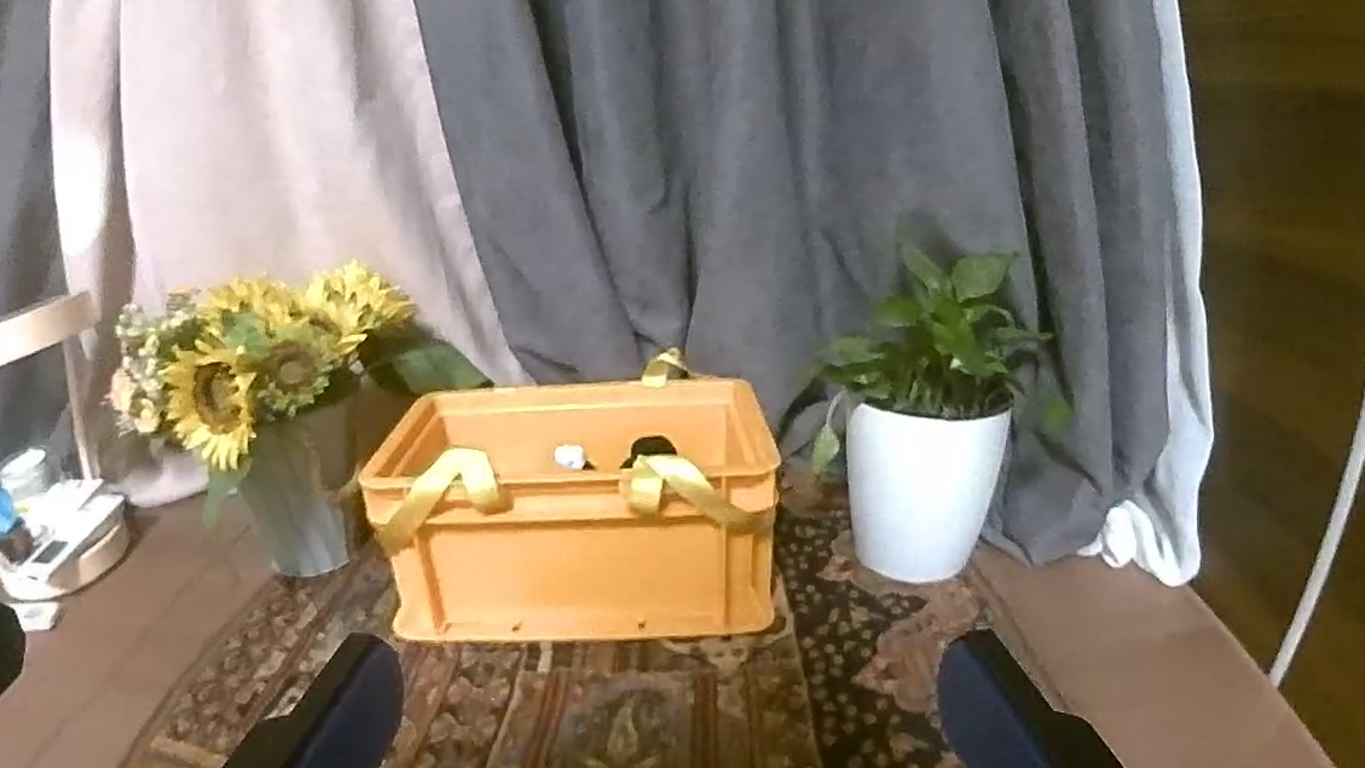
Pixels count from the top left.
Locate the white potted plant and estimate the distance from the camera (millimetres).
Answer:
(925, 489), 563 mm
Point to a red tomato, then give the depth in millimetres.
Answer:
I can't tell, because I don't see any red tomato.
